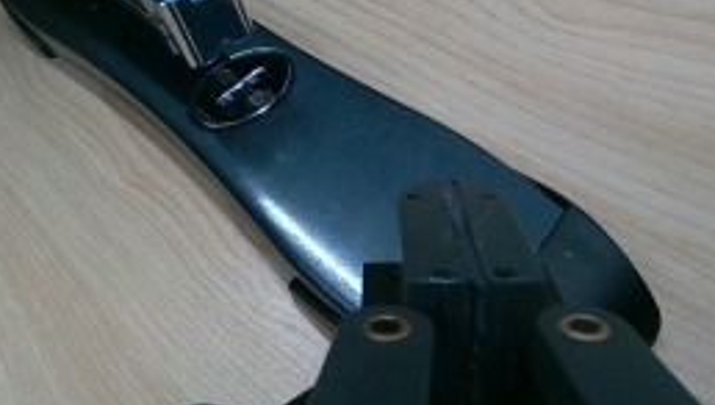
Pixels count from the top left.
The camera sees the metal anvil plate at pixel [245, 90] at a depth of 151 millimeters.
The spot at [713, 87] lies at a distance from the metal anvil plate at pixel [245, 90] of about 117 millimeters.
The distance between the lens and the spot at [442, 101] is 160 millimeters.
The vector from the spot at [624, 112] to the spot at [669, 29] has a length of 34 millimeters.
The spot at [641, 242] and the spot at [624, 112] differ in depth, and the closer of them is the spot at [641, 242].
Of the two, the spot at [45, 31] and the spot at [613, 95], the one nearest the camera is the spot at [613, 95].
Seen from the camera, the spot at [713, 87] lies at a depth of 145 millimeters.
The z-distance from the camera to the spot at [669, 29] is 159 millimeters.
